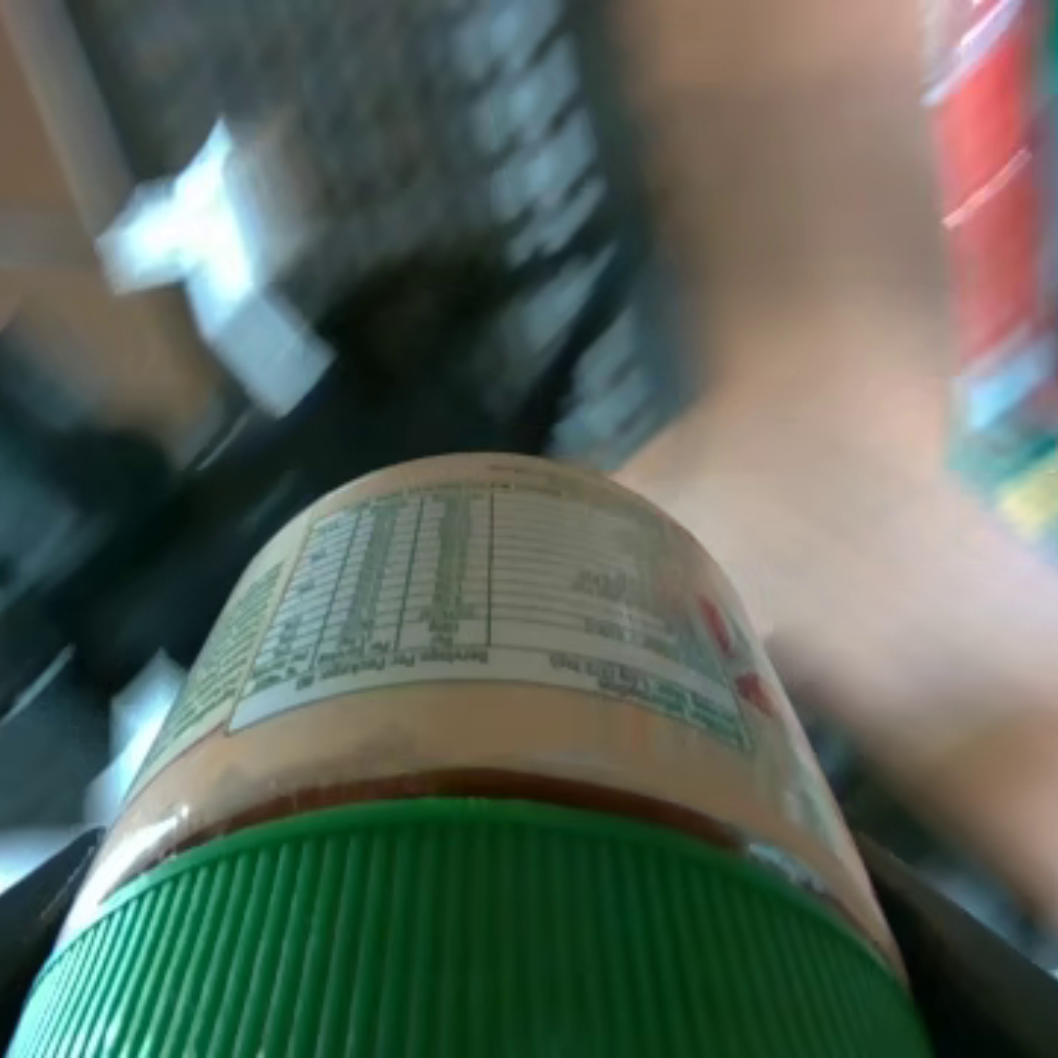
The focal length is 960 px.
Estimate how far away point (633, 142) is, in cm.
52.8
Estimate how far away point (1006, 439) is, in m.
0.34
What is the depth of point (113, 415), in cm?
29.2
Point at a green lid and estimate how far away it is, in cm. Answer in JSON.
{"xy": [395, 927], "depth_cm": 5.4}
